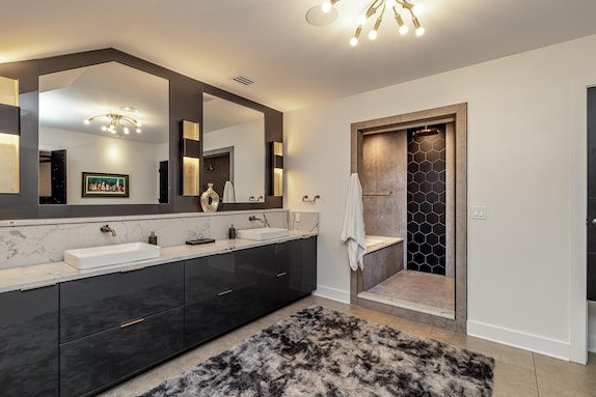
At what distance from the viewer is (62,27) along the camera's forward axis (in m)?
1.75

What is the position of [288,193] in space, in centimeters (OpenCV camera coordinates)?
(-14, -7, 407)

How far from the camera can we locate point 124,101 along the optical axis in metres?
2.46

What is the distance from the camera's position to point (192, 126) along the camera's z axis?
2891mm

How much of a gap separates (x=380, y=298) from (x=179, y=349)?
2.18 metres

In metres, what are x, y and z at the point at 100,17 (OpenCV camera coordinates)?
(-1.22, -1.11, 1.81)

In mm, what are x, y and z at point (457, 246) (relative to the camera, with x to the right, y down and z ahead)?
(1489, 452, 2851)

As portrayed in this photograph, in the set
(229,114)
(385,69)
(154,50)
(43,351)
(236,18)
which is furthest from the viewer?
(229,114)

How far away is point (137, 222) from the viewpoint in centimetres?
246

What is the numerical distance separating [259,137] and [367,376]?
2799mm

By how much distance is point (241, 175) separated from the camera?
3480 mm

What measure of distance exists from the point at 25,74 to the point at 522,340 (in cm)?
422

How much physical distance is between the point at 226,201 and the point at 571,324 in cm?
319

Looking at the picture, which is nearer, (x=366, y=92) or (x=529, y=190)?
(x=529, y=190)

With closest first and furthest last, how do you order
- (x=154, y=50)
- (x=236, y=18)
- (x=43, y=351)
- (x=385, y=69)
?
(x=43, y=351)
(x=236, y=18)
(x=154, y=50)
(x=385, y=69)

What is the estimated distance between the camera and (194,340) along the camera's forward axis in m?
2.30

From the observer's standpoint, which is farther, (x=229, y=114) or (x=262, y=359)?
(x=229, y=114)

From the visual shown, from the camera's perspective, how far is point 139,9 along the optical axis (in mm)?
1845

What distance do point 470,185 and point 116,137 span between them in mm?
3107

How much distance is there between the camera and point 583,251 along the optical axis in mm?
2299

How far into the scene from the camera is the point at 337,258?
3642 mm

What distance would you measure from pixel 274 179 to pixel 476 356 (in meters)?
2.73

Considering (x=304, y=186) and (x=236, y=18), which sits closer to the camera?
(x=236, y=18)
